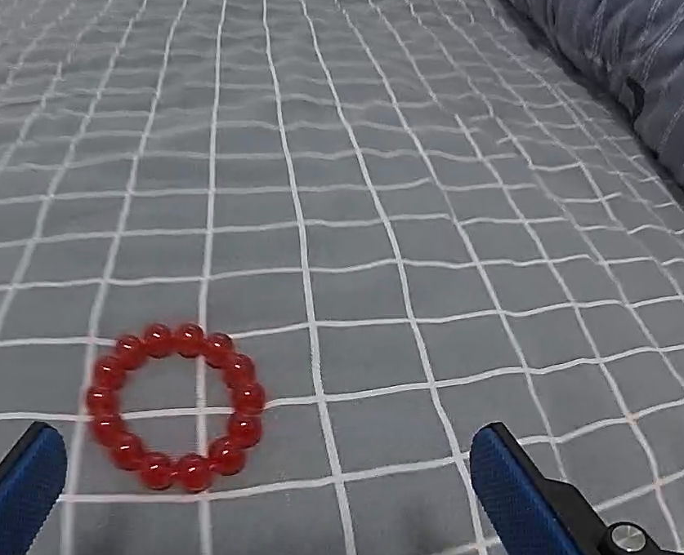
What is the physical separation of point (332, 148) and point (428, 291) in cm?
13.8

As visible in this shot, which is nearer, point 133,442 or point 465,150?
point 133,442

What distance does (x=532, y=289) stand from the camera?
0.878 ft

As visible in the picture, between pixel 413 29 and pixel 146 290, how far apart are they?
0.47m

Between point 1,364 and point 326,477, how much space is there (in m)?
0.15

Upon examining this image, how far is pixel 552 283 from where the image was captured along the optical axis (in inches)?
10.76

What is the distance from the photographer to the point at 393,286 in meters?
0.25

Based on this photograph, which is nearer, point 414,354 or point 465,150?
point 414,354

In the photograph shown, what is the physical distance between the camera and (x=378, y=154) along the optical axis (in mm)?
341

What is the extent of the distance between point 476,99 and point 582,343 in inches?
10.99

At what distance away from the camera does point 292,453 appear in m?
0.18

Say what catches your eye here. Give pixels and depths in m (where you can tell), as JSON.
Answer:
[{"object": "red bead bracelet", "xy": [176, 406]}, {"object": "bed", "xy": [261, 103], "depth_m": 0.372}]

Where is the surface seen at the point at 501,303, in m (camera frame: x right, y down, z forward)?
(0.084, 0.013, 0.256)

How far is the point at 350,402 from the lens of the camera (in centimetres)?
20.1

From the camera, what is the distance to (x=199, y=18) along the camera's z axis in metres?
0.49

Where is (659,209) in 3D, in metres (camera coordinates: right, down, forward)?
(0.273, -0.058, 0.365)

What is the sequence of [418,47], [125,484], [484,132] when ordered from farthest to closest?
[418,47] > [484,132] > [125,484]

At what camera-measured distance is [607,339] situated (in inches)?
9.70
